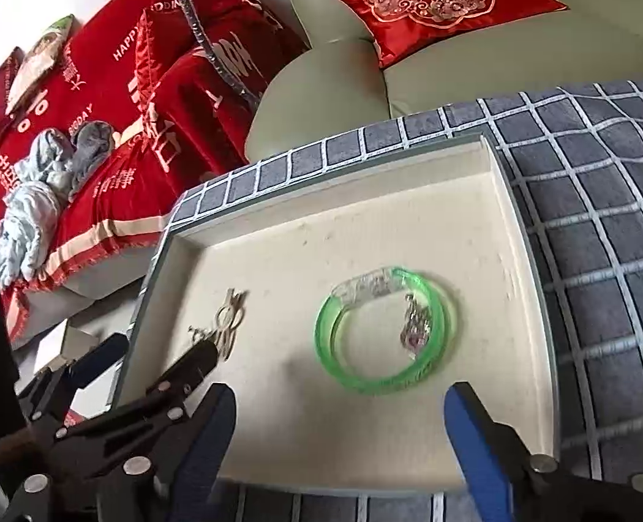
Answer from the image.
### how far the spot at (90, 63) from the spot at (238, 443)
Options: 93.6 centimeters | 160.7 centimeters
160.7 centimeters

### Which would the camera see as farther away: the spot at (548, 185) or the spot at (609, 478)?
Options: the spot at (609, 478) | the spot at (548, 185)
the spot at (548, 185)

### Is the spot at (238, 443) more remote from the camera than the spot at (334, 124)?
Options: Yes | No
No

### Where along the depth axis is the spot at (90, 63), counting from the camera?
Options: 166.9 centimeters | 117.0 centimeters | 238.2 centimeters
117.0 centimeters

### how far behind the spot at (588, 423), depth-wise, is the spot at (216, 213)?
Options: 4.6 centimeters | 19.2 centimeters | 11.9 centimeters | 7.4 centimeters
19.2 centimeters

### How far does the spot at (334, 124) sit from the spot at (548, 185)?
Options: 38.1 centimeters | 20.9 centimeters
38.1 centimeters

